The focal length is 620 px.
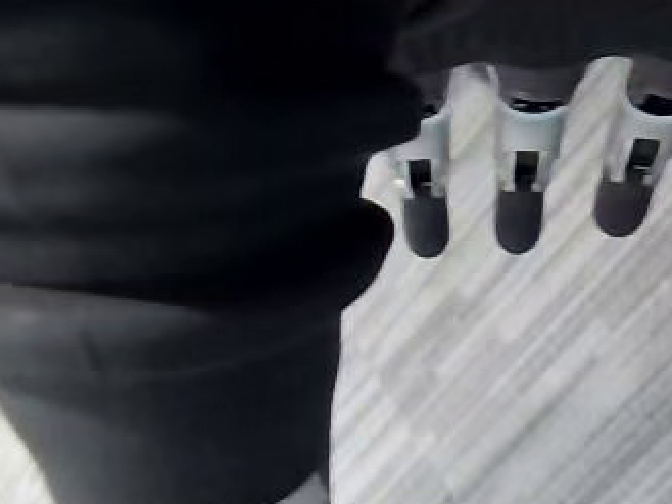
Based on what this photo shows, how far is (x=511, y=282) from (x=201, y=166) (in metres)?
0.79

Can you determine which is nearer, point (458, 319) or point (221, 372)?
point (221, 372)

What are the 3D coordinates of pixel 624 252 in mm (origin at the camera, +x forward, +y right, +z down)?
(700, 338, -4)

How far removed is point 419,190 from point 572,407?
0.59 meters

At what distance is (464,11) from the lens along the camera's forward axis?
57mm

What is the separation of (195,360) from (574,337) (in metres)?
0.71

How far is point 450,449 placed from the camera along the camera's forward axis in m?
0.74

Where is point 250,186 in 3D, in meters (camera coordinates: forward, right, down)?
(0.049, -0.006, -0.005)

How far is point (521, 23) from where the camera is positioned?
0.06 m

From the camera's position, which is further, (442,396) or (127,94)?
(442,396)

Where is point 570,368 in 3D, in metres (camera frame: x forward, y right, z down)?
(0.677, 0.271, 0.131)

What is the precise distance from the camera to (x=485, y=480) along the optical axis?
68.6 centimetres

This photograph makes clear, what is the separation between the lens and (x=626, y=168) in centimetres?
13.9

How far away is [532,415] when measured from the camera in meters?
0.68

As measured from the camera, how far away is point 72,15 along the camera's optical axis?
4.3 centimetres

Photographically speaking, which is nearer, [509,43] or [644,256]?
[509,43]

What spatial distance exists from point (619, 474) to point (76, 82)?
0.66 metres

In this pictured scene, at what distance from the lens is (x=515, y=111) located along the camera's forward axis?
0.11 meters

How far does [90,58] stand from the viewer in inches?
1.72

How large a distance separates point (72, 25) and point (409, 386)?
2.713 feet

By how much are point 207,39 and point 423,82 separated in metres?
0.03
